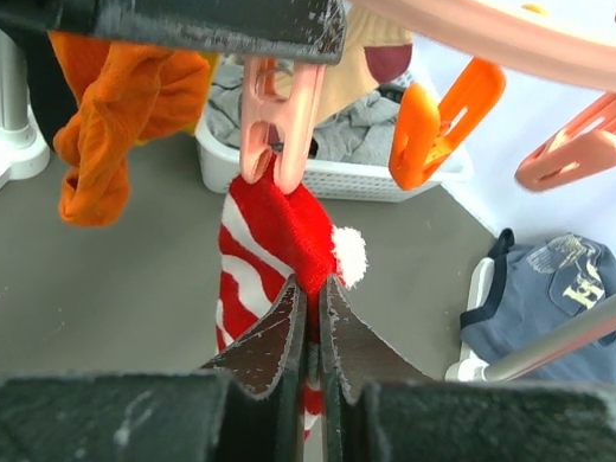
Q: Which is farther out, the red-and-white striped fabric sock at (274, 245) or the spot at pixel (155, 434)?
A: red-and-white striped fabric sock at (274, 245)
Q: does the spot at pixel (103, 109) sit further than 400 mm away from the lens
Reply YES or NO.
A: NO
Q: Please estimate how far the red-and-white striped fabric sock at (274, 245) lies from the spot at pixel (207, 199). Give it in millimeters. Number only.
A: 371
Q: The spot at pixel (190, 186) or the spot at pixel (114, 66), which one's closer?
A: spot at pixel (114, 66)
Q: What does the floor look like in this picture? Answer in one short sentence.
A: It is a plain, smooth grey floor.
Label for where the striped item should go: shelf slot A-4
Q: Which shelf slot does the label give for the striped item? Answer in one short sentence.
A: The label gives shelf slot A-4.
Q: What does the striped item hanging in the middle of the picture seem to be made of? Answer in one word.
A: Fabric
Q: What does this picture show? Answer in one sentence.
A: A gripper reaches toward a red-and-white striped cloth item hanging from a clip on a drying rack, with other cloth items hanging nearby and a white basket of laundry behind.
